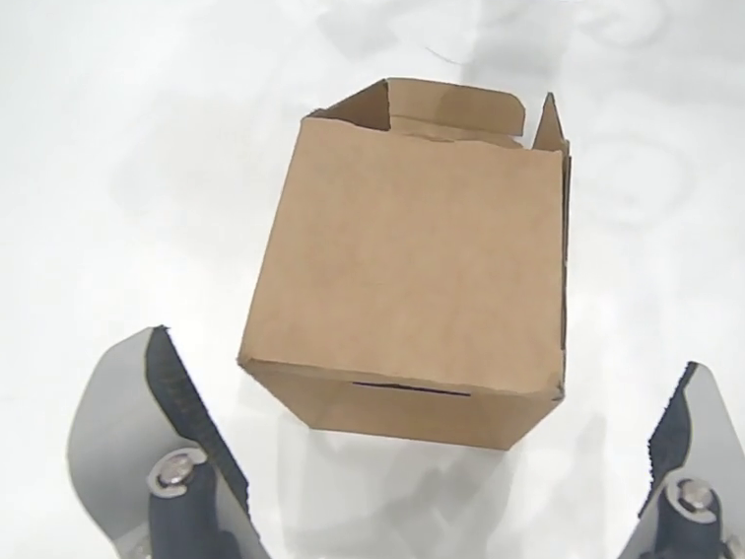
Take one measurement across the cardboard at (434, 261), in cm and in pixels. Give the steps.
Physical size ~ 7.9 cm
Endpoints: (268, 243), (565, 276)
Size in pixels = sqrt((565 - 268)**2 + (276 - 243)**2) = 299 px
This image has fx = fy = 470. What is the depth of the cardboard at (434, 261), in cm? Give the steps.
Distance = focal length * physical size / size in pixels = 470 * 7.9 / 299 = 12.4 cm
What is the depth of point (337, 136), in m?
0.140
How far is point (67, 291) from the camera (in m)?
0.201
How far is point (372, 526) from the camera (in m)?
0.172
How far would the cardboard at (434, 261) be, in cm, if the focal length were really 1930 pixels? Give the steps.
Distance = focal length * physical size / size in pixels = 1930 * 7.9 / 299 = 51.0 cm
